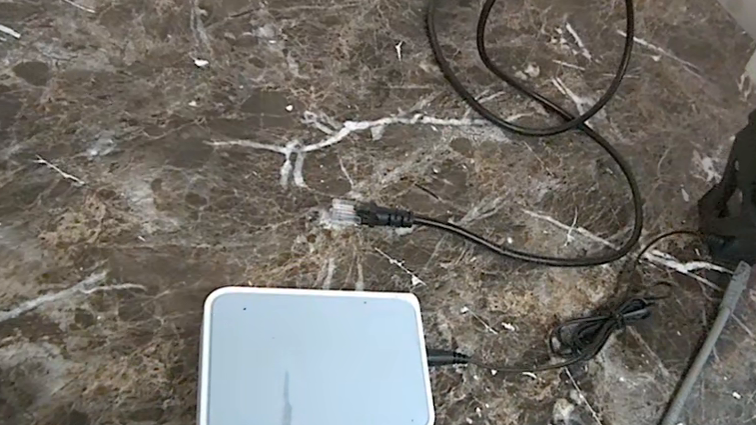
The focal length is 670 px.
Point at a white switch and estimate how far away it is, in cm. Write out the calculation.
Location: (313, 372)
Edges: (200, 375), (427, 375)
Size in the image = 427 − 200 = 227 px
Real size ≈ 10.3 cm
Distance = focal length × real size ÷ size in the image = 670 × 10.3 ÷ 227 = 30.4 cm
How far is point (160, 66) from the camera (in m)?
0.389
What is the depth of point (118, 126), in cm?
35.7
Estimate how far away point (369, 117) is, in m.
0.430
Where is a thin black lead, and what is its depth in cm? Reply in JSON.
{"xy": [587, 330], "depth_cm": 40.3}
